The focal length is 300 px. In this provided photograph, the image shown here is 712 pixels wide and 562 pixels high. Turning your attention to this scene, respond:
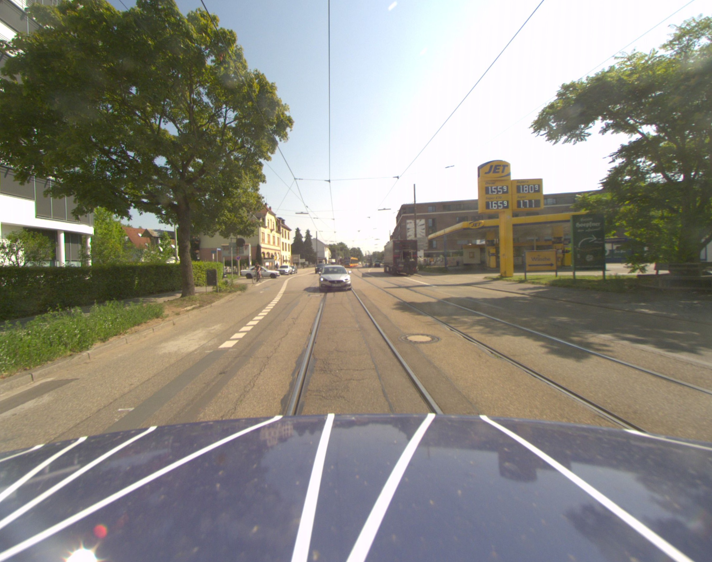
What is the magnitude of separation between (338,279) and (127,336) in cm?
1103

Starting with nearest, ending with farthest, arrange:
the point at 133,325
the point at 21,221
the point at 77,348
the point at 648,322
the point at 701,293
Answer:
the point at 77,348
the point at 133,325
the point at 648,322
the point at 701,293
the point at 21,221

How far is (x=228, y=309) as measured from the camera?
37.2 ft

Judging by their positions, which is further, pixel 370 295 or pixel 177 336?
pixel 370 295

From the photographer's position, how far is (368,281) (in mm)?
23962

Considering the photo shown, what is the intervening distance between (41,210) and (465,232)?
4050 cm

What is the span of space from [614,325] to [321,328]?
7.00 meters

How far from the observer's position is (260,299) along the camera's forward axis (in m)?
14.0

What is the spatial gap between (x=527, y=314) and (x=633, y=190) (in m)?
11.3

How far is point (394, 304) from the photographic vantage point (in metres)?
11.5

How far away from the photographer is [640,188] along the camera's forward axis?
49.5 feet

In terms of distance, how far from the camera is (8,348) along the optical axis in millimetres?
4618

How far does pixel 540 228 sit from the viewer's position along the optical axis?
130ft

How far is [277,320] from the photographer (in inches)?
342

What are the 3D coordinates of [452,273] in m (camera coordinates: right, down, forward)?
(9.83, -0.81, 31.86)

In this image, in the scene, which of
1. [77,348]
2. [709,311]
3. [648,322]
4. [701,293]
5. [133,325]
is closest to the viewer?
[77,348]

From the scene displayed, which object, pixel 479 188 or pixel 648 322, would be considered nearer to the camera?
pixel 648 322

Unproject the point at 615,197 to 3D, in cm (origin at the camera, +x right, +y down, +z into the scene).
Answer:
(1245, -407, 1532)

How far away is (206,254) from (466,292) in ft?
179

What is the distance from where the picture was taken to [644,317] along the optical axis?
335 inches

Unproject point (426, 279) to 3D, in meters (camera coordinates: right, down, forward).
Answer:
(5.77, -0.15, 25.57)

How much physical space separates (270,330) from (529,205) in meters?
19.9

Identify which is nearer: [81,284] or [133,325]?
[133,325]
